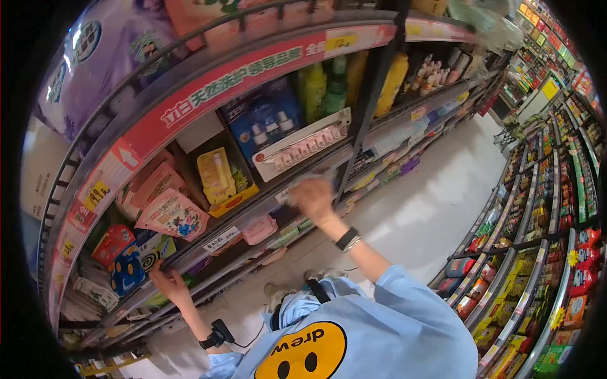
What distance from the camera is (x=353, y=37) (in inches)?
6.25

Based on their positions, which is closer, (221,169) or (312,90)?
(312,90)

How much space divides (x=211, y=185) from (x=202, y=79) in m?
0.311

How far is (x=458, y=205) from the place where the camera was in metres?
1.510

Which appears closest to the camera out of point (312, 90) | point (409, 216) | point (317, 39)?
point (317, 39)

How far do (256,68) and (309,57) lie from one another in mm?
56

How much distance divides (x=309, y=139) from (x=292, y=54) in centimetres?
26.1

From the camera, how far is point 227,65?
117mm

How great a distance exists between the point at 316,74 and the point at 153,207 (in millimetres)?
370

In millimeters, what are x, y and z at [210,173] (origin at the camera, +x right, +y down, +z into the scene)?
(-230, -49, 377)

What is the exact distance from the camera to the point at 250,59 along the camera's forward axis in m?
0.126

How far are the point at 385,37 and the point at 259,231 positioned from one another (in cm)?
60.9

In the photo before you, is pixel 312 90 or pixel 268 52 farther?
pixel 312 90

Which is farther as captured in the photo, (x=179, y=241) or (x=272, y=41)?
(x=179, y=241)

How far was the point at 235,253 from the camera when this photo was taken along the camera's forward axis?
685 millimetres

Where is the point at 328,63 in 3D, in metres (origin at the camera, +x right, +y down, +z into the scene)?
(0.022, -0.248, 0.305)

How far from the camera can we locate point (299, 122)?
41.8 centimetres

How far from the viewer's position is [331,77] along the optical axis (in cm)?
32.8

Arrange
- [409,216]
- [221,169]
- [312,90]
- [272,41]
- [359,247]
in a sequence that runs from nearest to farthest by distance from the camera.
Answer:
[272,41], [312,90], [221,169], [359,247], [409,216]

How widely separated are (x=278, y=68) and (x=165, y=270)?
465 millimetres

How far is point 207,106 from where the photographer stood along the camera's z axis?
137 millimetres

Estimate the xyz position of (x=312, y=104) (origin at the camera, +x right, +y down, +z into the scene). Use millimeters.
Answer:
(-9, -188, 372)

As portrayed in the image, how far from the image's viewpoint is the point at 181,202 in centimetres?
29.2
